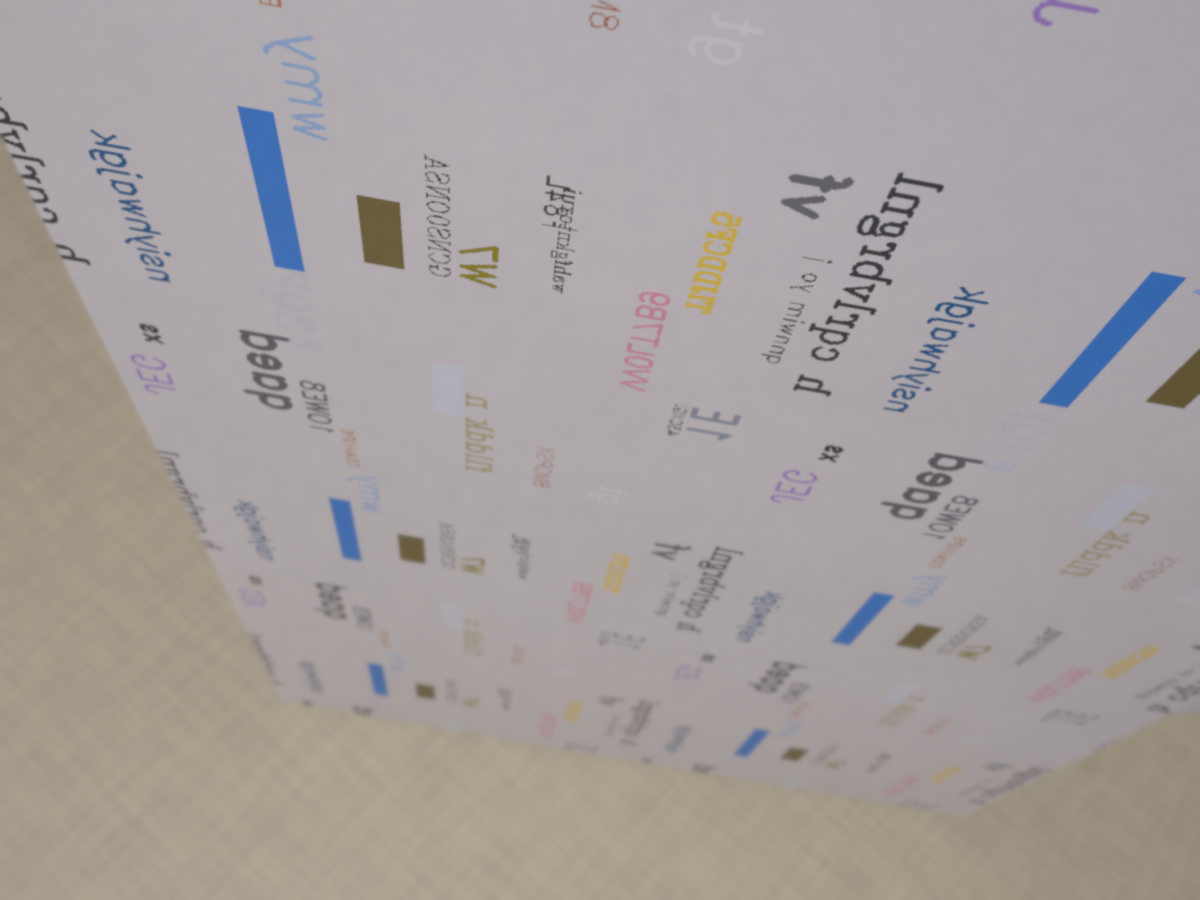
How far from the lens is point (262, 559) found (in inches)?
9.40

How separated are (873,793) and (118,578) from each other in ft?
0.73

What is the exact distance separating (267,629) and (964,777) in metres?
0.17

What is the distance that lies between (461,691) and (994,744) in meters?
0.13

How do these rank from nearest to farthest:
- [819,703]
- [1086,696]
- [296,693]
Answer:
[1086,696], [819,703], [296,693]

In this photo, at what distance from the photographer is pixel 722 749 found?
1.033 feet

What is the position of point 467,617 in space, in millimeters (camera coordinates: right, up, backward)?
(-27, -35, -252)

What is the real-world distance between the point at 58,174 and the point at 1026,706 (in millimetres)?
206

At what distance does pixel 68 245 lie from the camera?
0.15m

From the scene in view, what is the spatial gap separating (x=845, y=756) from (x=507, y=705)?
86 mm

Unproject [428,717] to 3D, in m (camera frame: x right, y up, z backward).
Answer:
(-0.047, -0.073, -0.329)

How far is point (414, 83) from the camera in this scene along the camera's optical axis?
0.12 meters

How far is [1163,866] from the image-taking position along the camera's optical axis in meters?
0.34

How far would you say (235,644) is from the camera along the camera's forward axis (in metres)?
0.34

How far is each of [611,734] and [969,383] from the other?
193 millimetres

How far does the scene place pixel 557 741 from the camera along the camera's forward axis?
0.33m

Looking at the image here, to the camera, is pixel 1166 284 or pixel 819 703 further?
pixel 819 703

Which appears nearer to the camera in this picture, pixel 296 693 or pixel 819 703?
pixel 819 703

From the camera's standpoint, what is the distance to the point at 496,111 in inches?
4.65

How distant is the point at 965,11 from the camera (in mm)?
100

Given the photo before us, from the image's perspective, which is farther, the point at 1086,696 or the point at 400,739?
the point at 400,739

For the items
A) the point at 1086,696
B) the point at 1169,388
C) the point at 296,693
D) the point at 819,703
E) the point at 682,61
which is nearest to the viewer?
the point at 682,61

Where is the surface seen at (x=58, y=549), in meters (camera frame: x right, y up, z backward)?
(-0.157, -0.029, -0.351)
